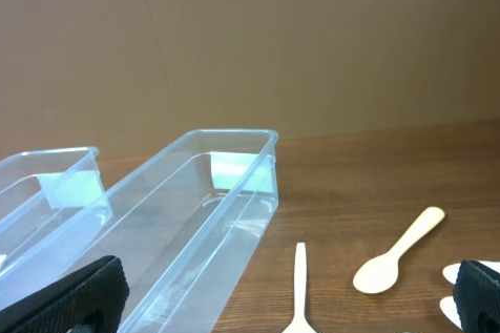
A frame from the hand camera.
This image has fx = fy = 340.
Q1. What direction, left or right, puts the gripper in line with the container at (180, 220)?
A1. left

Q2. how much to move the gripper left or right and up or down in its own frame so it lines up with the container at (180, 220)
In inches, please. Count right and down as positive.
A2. (-5.5, 7.3)

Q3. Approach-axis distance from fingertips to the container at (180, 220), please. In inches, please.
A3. 10.9

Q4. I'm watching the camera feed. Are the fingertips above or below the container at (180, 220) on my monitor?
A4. below

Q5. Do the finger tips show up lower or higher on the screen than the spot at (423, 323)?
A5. higher

